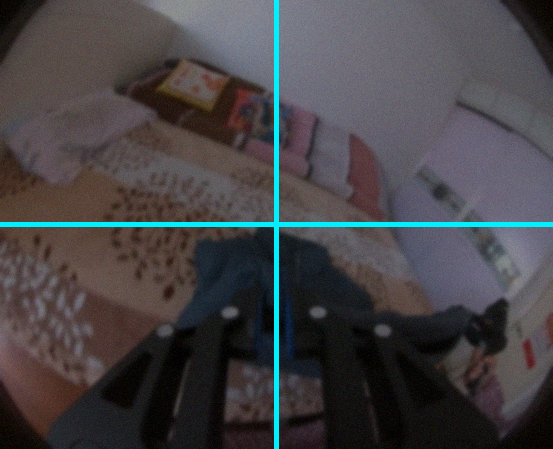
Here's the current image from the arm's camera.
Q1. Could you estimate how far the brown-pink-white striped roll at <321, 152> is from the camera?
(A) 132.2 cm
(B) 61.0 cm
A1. (A)

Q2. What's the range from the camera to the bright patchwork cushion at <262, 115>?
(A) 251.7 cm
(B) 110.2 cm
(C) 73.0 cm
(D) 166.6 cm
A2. (B)

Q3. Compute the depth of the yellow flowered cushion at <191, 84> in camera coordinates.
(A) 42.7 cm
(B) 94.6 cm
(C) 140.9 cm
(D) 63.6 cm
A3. (B)

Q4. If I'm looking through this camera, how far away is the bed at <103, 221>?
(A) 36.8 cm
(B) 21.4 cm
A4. (A)

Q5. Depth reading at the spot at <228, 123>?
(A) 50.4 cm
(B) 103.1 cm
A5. (B)

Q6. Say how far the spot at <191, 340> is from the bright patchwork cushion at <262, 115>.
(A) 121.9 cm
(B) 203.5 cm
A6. (A)

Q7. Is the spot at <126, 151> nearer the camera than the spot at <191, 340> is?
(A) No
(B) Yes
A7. (A)

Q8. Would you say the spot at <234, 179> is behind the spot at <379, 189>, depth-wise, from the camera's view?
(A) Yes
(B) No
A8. (B)

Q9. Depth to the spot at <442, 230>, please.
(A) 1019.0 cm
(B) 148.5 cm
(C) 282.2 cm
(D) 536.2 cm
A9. (B)

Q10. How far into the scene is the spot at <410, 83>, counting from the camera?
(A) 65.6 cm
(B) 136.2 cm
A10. (B)

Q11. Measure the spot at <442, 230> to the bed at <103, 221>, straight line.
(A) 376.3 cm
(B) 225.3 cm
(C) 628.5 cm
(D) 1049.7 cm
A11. (B)

